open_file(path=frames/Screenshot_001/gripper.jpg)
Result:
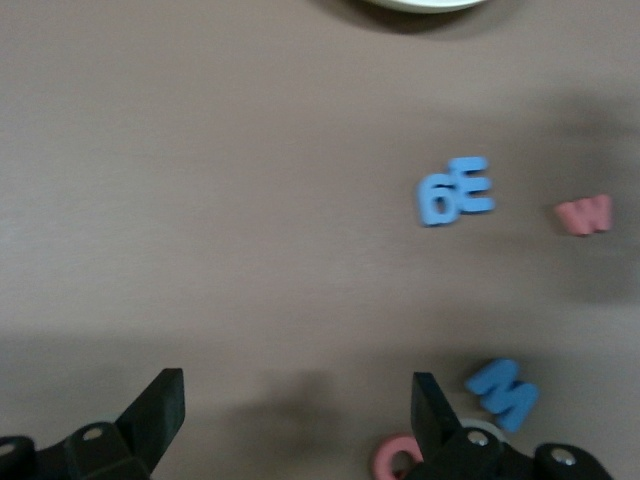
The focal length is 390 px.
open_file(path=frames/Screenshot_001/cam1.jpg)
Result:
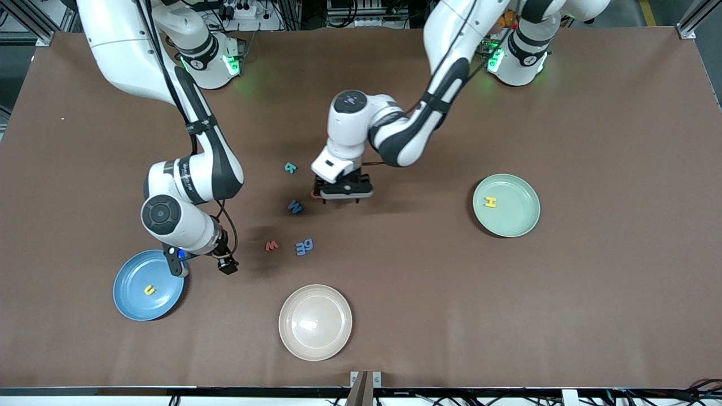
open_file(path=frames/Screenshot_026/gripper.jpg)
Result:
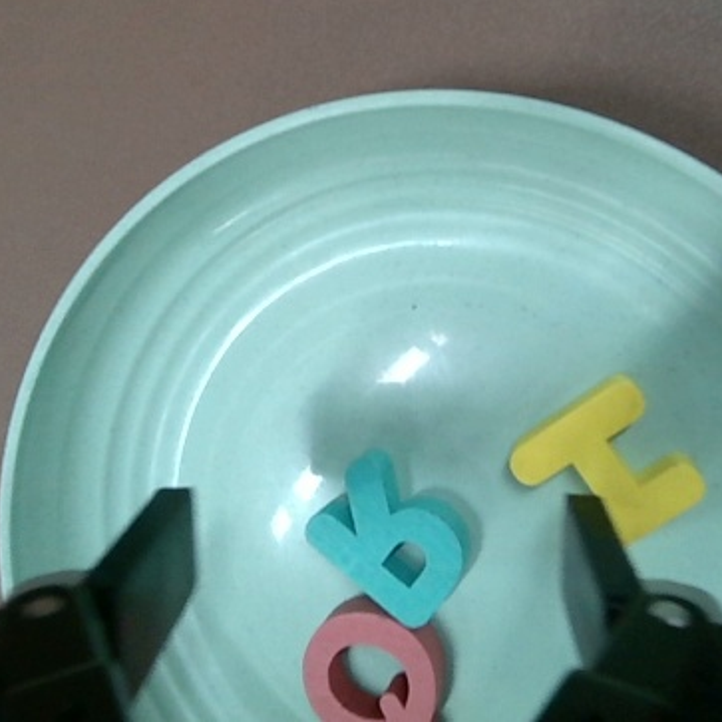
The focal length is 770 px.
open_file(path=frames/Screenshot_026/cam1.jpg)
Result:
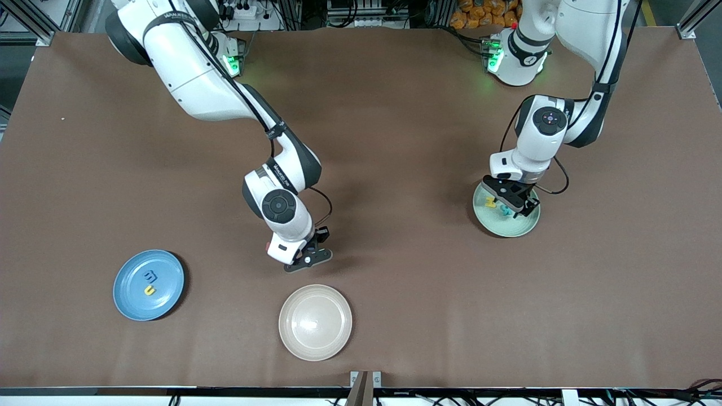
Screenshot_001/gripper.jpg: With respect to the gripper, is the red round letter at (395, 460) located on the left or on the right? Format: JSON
{"value": "right"}
